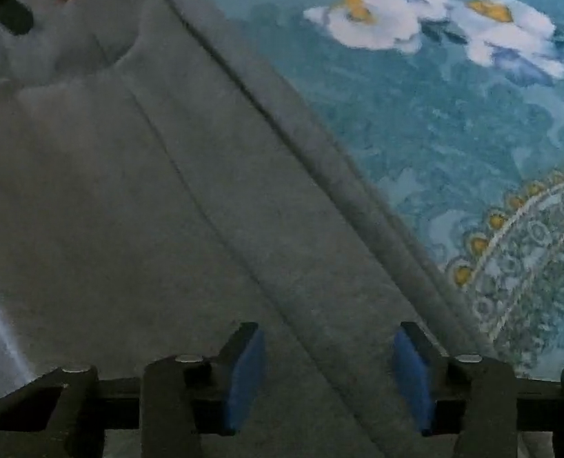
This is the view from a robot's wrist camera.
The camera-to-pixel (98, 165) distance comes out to 8 inches.
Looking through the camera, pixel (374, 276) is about 6 inches away.
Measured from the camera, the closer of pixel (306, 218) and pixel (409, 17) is pixel (306, 218).
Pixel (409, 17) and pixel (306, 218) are 7 inches apart.
